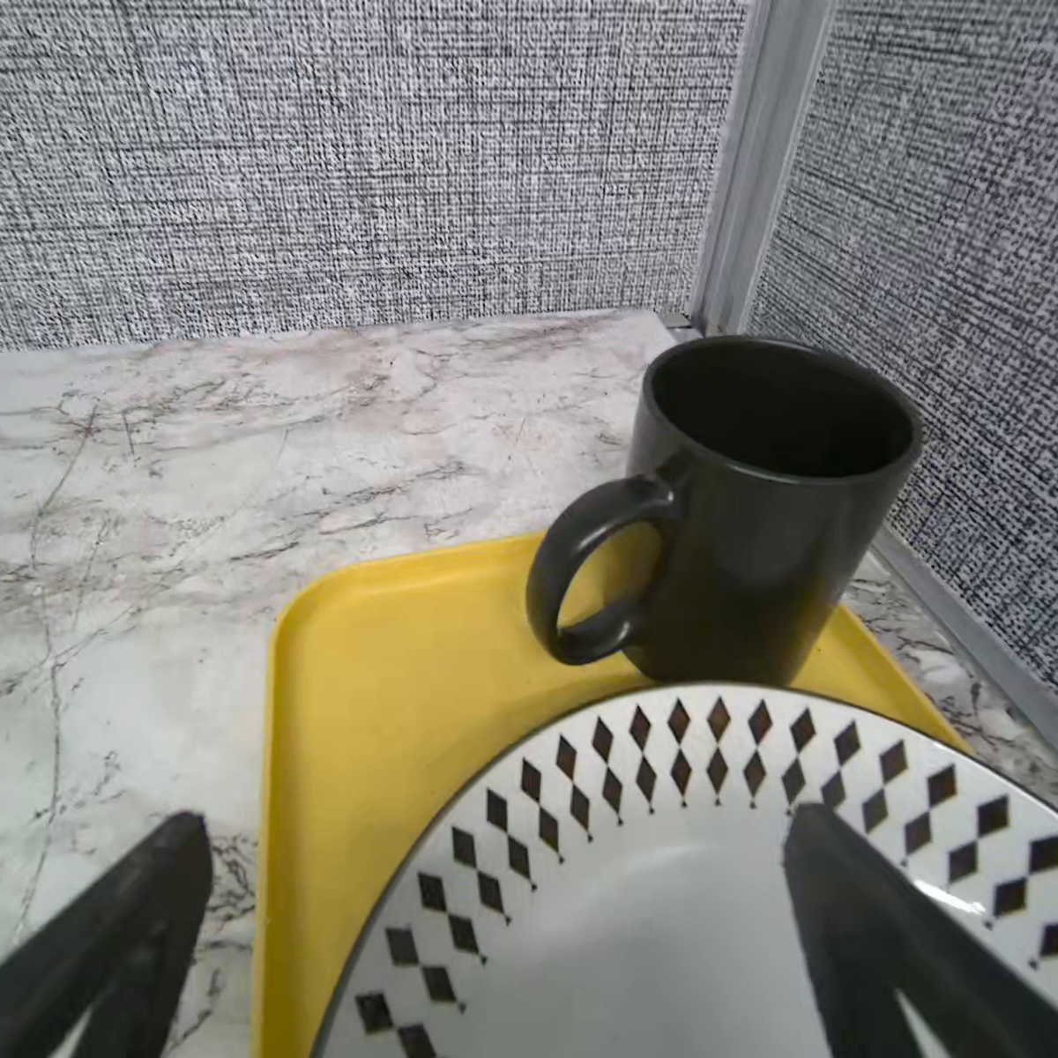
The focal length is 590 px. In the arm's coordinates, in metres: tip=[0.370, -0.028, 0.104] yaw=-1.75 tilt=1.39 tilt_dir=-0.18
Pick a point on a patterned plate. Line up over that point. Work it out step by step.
Patterned plate: pixel (729, 868)
Going straight down, the gripper lands at: (498, 1017)
Gap right in the picture: about 0.066 m
Gap up in the picture: about 0.033 m
Picture right, in the arm's axes = (cos(yaw), sin(yaw)) = (cos(-1.75), sin(-1.75)) = (-0.178, -0.984)
Picture up, in the arm's axes = (-sin(yaw), cos(yaw)) = (0.984, -0.178)
Move = gap right * picture right + gap up * picture up = 0.066 * (-0.178, -0.984) + 0.033 * (0.984, -0.178) = (0.021, -0.071) m
Goal = tip + move = (0.370, -0.028) + (0.021, -0.071) = (0.391, -0.099) m
Length of the move = sqrt(0.021^2 + (-0.071)^2) = 0.074 m
Lined up before moving (within 0.02 m)? 0.074 >= 0.02, so no
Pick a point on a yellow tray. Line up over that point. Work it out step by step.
Yellow tray: pixel (412, 674)
Going straight down, the gripper lands at: (498, 1017)
Gap right in the picture: about -0.033 m
Gap up in the picture: about 0.099 m
Picture right, in the arm's axes = (cos(yaw), sin(yaw)) = (cos(-1.75), sin(-1.75)) = (-0.178, -0.984)
Picture up, in the arm's axes = (-sin(yaw), cos(yaw)) = (0.984, -0.178)
Move = gap right * picture right + gap up * picture up = -0.033 * (-0.178, -0.984) + 0.099 * (0.984, -0.178) = (0.103, 0.015) m
Goal = tip + move = (0.370, -0.028) + (0.103, 0.015) = (0.473, -0.013) m
Length of the move = sqrt(0.103^2 + 0.015^2) = 0.104 m
Lined up before moving (within 0.02 m)? 0.104 >= 0.02, so no
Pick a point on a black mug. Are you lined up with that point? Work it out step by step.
Black mug: pixel (776, 438)
Going straight down, the gripper lands at: (498, 1017)
Gap right in the picture: about 0.109 m
Gap up in the picture: about 0.160 m
Picture right, in the arm's axes = (cos(yaw), sin(yaw)) = (cos(-1.75), sin(-1.75)) = (-0.178, -0.984)
Picture up, in the arm's axes = (-sin(yaw), cos(yaw)) = (0.984, -0.178)
Move = gap right * picture right + gap up * picture up = 0.109 * (-0.178, -0.984) + 0.160 * (0.984, -0.178) = (0.138, -0.136) m
Goal = tip + move = (0.370, -0.028) + (0.138, -0.136) = (0.508, -0.164) m
Length of the move = sqrt(0.138^2 + (-0.136)^2) = 0.194 m
Lined up (within 0.02 m)? 0.194 >= 0.02, so no
